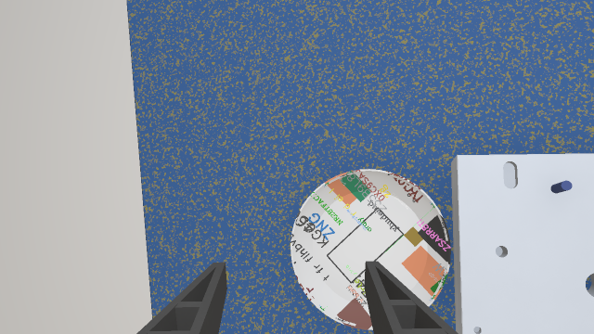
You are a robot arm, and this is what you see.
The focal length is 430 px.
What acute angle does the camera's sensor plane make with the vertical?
approx. 75 degrees
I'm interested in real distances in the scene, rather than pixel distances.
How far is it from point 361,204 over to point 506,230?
approx. 11.4 centimetres
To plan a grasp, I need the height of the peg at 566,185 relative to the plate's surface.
approx. 2.1 centimetres
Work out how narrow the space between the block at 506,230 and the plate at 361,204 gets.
approx. 0.4 centimetres
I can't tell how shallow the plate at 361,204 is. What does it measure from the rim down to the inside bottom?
approx. 1.3 centimetres
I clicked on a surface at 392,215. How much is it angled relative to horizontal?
approx. 0 degrees
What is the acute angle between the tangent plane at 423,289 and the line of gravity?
approx. 52 degrees
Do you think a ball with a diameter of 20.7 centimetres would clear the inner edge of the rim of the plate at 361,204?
no
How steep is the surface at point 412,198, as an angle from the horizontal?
approx. 39 degrees
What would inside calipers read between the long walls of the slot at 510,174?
approx. 1.0 centimetres
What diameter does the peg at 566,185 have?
approx. 0.7 centimetres
